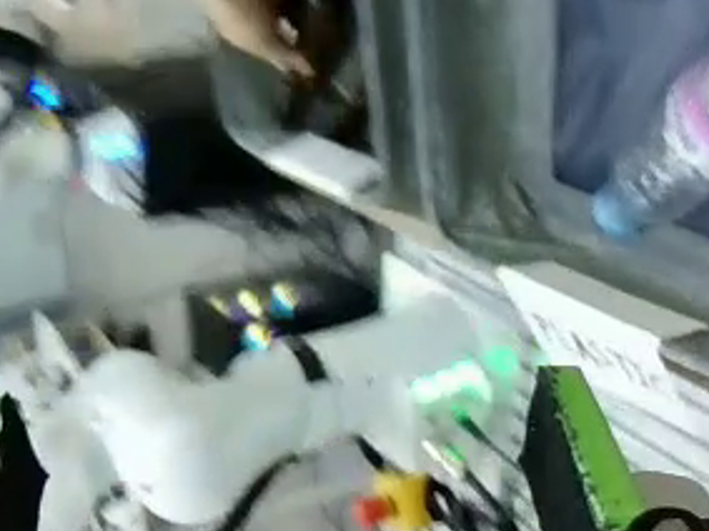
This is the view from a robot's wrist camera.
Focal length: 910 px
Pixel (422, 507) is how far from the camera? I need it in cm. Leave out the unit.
106.3
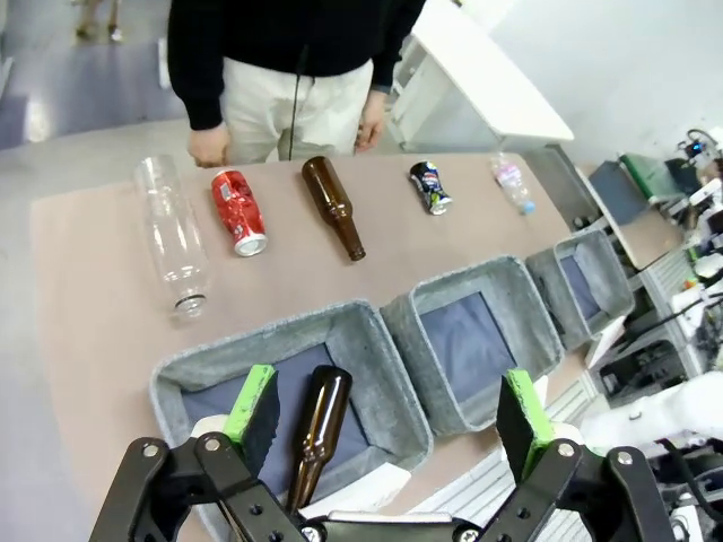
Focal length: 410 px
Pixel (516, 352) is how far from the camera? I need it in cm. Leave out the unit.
72.1
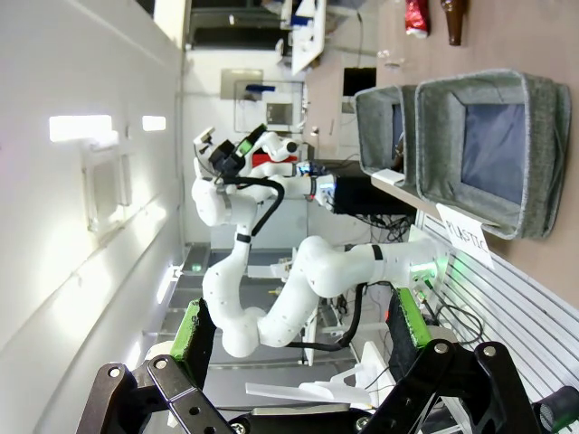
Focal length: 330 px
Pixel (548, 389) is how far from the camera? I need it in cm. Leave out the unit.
43.7
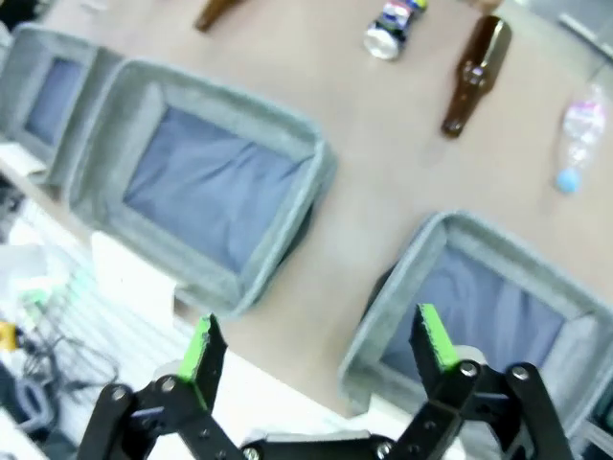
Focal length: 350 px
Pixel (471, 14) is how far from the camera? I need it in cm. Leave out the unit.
39.8
